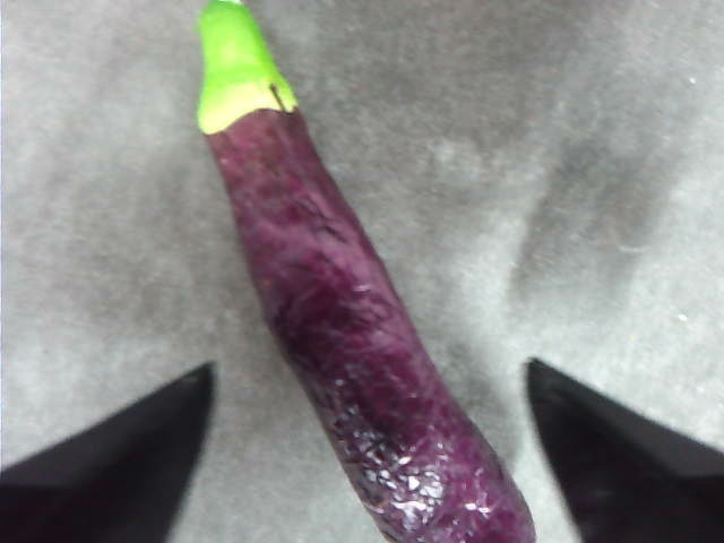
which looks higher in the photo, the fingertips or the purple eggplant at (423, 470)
In the photo, the fingertips appear higher than the purple eggplant at (423, 470).

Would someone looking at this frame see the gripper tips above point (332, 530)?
Yes.

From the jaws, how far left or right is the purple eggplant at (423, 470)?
Roughly 1.3 cm right for the purple eggplant at (423, 470).

